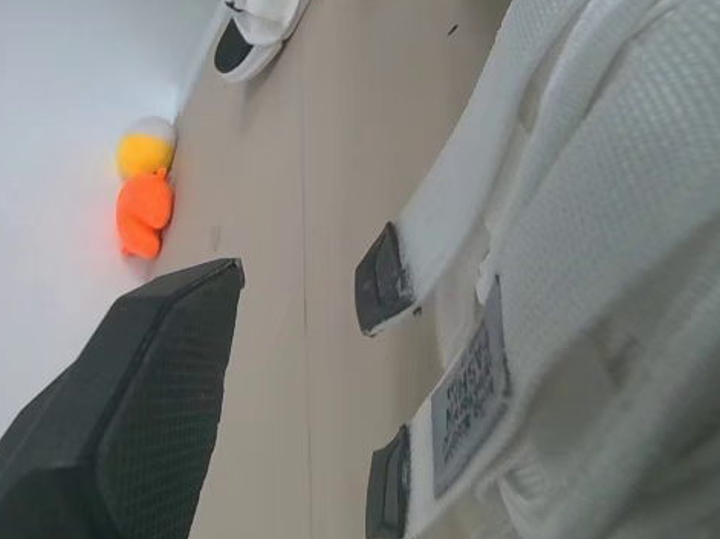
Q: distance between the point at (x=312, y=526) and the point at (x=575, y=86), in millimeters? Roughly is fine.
196
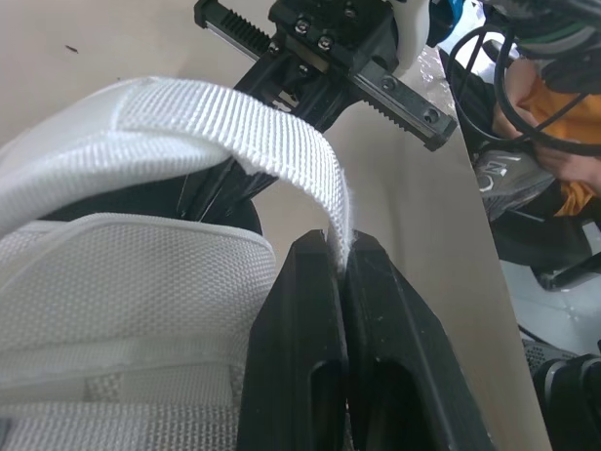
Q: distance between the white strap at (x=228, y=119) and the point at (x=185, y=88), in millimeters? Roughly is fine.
11
